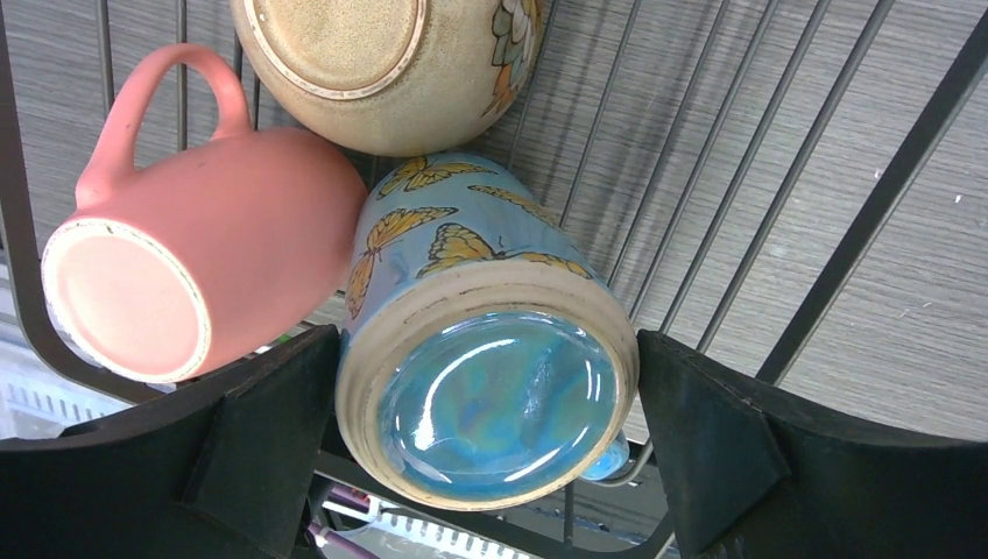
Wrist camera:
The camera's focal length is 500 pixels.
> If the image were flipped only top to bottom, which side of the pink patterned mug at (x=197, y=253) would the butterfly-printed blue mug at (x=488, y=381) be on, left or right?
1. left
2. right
2. right
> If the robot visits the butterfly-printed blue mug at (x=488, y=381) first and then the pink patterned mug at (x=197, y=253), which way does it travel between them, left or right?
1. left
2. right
1. left
